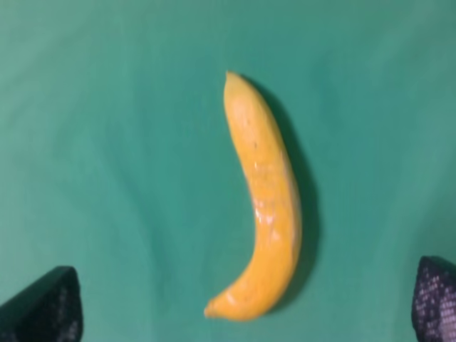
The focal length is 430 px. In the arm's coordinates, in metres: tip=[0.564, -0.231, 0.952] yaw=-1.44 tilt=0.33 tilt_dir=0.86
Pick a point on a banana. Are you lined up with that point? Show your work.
Banana: at (263, 281)
Where the gripper would land: (290, 181)
Offset right in the image ≈ -0.019 m
Offset up in the image ≈ -0.072 m
Image right, in the arm's axes = (cos(yaw), sin(yaw)) = (cos(-1.44), sin(-1.44)) = (0.130, -0.991)
Image up, in the arm's axes = (-sin(yaw), cos(yaw)) = (0.991, 0.130)
Move = offset right × image right + offset up × image up = -0.019 × (0.130, -0.991) + (-0.072) × (0.991, 0.130) = (-0.074, 0.009) m
Target = tip + move = (0.564, -0.231) + (-0.074, 0.009) = (0.490, -0.222) m
Length of the move = √((-0.074)² + 0.009²) = 0.075 m
Lined up (within 0.02 m)? 0.075 ≥ 0.02, so no
